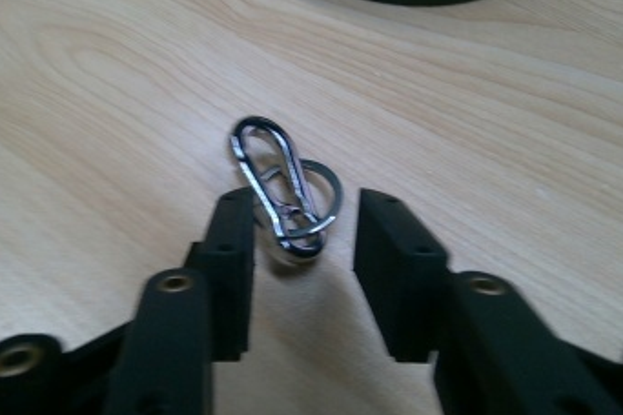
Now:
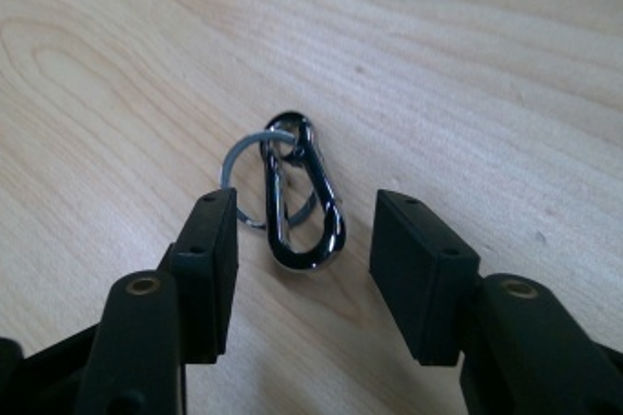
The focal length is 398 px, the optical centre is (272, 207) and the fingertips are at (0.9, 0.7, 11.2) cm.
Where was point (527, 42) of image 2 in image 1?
[495, 62]
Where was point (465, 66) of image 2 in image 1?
[456, 75]
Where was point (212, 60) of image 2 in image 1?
[251, 64]
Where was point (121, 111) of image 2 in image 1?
[163, 99]
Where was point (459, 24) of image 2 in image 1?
[446, 49]
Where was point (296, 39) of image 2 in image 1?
[322, 52]
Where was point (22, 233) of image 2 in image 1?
[51, 207]
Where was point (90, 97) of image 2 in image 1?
[131, 87]
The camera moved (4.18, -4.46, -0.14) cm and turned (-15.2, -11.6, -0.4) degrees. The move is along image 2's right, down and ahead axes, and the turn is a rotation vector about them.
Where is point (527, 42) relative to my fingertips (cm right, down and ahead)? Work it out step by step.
Match in image 1: (495, 62)
Lens distortion: small
Without the rotation = (495, 62) rotated by (15.2, 11.6, 0.4) degrees = (671, -112)
Parallax in y = -112 - 42 = -154 px
Pixels from centre = -112 - 207 = -319 px
Depth = (focal length × move down - pixels from centre × move ahead) / parallax = (398 × (-4.46) - (-319) × (-0.14)) / (-154) = (-1775.08 - 44.66) / (-154) = -1819.74 / (-154) = 11.8 cm
Right of the camera = (x - centre x) × depth / focal length = (527 - 272) × 11.8 / 398 = 7.6 cm
Down from the camera = (y - centre y) × depth / focal length = (42 - 207) × 11.8 / 398 = -4.9 cm
Offset = (right, down, depth) - fingertips = (7.6, -4.9, 11.8) - (0.9, 0.7, 11.2) = (6.7, -5.6, 0.6) cm
Would closing now pinch that exact spot? no
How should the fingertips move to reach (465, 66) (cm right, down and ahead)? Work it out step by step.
Match in image 1: (456, 75)
Lens distortion: small
Without the rotation = (456, 75) rotated by (15.2, 11.6, 0.4) degrees = (607, -86)
Parallax in y = -86 - 66 = -152 px
Pixels from centre = -86 - 207 = -293 px
Depth = (focal length × move down - pixels from centre × move ahead) / parallax = (398 × (-4.46) - (-293) × (-0.14)) / (-152) = (-1775.08 - 41.02) / (-152) = -1816.1 / (-152) = 11.9 cm
Right of the camera = (x - centre x) × depth / focal length = (465 - 272) × 11.9 / 398 = 5.8 cm
Down from the camera = (y - centre y) × depth / focal length = (66 - 207) × 11.9 / 398 = -4.2 cm
Offset = (right, down, depth) - fingertips = (5.8, -4.2, 11.9) - (0.9, 0.7, 11.2) = (4.9, -4.9, 0.7) cm
Would closing now pinch that exact spot? no
